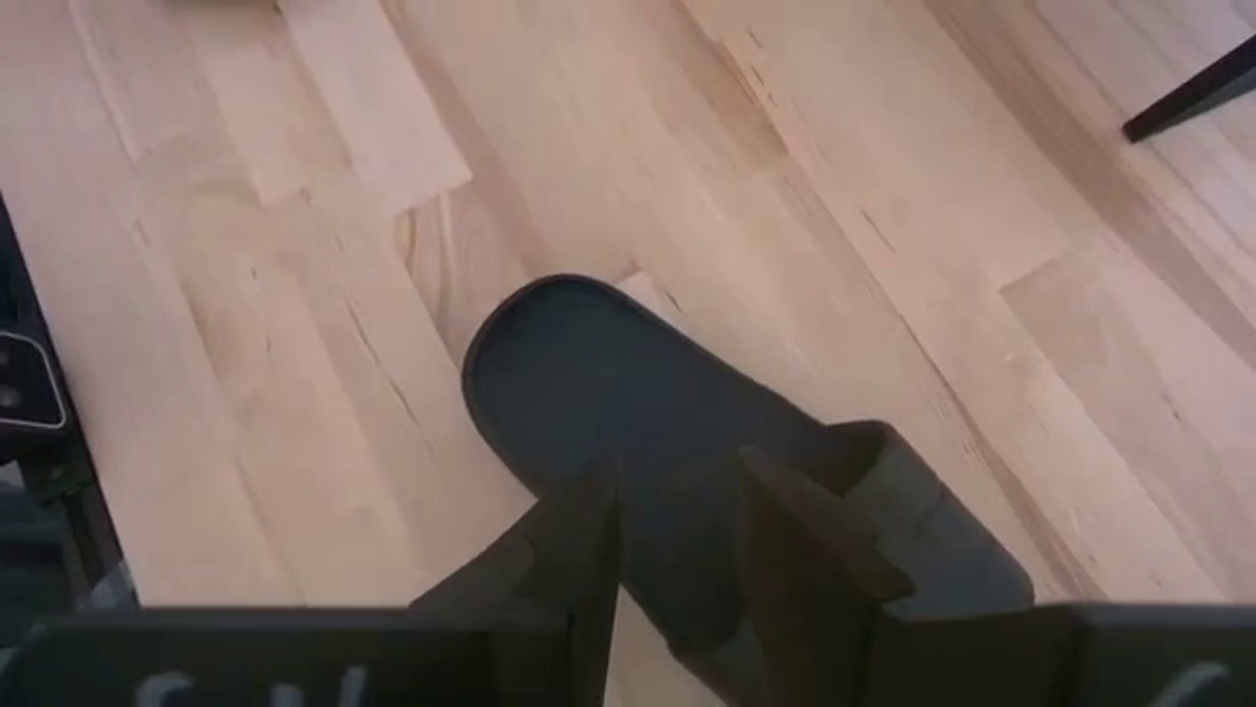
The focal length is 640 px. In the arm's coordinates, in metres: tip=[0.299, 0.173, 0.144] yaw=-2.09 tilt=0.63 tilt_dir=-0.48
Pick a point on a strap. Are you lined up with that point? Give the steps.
Strap: at (923, 529)
Spot straight below the gripper: (666, 505)
Error right in the picture ≈ 0.080 m
Error up in the picture ≈ -0.009 m
Picture right, in the arm's axes = (cos(yaw), sin(yaw)) = (cos(-2.09), sin(-2.09)) = (-0.496, -0.868)
Picture up, in the arm's axes = (-sin(yaw), cos(yaw)) = (0.868, -0.496)
Move = error right * picture right + error up * picture up = 0.080 * (-0.496, -0.868) + (-0.009) * (0.868, -0.496) = (-0.047, -0.065) m
Goal = tip + move = (0.299, 0.173) + (-0.047, -0.065) = (0.252, 0.108) m
Distance to move = sqrt((-0.047)^2 + (-0.065)^2) = 0.080 m
Lined up (within 0.02 m)? 0.080 >= 0.02, so no
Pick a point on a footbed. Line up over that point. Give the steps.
Footbed: at (589, 374)
Spot straight below the gripper: (666, 505)
Error right in the picture ≈ -0.029 m
Error up in the picture ≈ 0.050 m
Picture right, in the arm's axes = (cos(yaw), sin(yaw)) = (cos(-2.09), sin(-2.09)) = (-0.496, -0.868)
Picture up, in the arm's axes = (-sin(yaw), cos(yaw)) = (0.868, -0.496)
Move = error right * picture right + error up * picture up = -0.029 * (-0.496, -0.868) + 0.050 * (0.868, -0.496) = (0.058, 0.000) m
Goal = tip + move = (0.299, 0.173) + (0.058, 0.000) = (0.357, 0.173) m
Distance to move = sqrt(0.058^2 + 0.000^2) = 0.058 m
Lined up before the move (within 0.02 m)? 0.058 >= 0.02, so no
